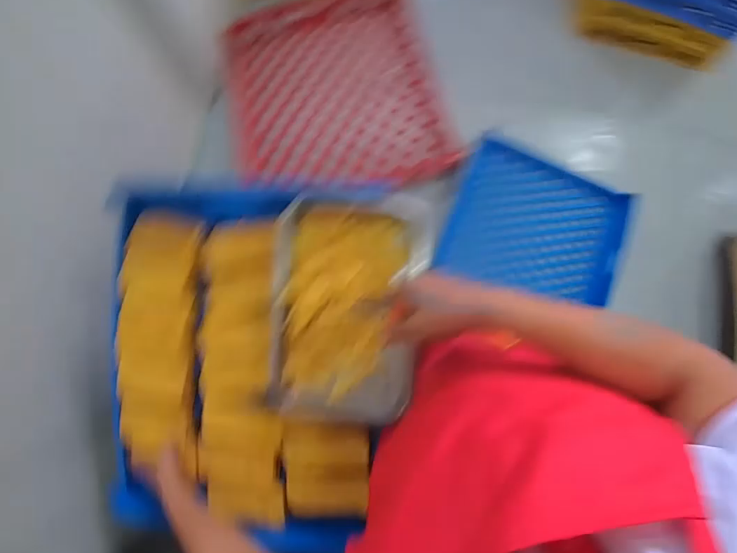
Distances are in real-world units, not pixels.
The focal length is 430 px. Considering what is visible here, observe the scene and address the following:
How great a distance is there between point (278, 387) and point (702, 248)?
5.508 ft

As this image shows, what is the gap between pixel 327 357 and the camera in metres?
0.61

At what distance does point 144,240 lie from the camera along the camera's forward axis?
24.65 inches

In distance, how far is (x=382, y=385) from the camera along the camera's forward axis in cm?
60.8

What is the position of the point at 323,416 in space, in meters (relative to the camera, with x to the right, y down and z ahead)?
(-0.072, 0.201, 0.606)

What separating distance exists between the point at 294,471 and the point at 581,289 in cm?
104.0

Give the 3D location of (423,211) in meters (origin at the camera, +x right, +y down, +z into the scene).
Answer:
(0.163, -0.195, 1.273)

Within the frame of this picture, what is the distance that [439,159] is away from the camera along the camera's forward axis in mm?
1259

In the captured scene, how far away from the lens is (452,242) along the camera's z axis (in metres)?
1.28

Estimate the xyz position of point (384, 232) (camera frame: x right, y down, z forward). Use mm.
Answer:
(22, -60, 601)

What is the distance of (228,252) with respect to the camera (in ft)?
2.10

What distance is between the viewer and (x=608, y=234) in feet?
4.00

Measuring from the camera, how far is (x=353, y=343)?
2.002ft

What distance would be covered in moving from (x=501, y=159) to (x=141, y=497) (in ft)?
4.21

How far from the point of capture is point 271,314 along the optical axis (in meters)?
0.61
